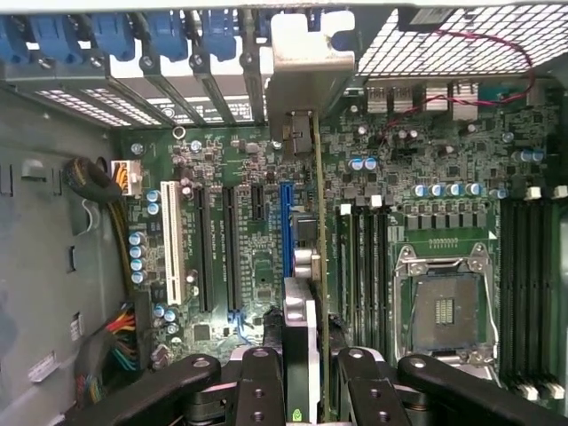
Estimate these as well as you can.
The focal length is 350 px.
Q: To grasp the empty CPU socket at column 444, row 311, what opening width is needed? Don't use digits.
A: Five centimetres.
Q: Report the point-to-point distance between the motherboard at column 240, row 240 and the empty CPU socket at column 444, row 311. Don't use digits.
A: Sixteen centimetres.
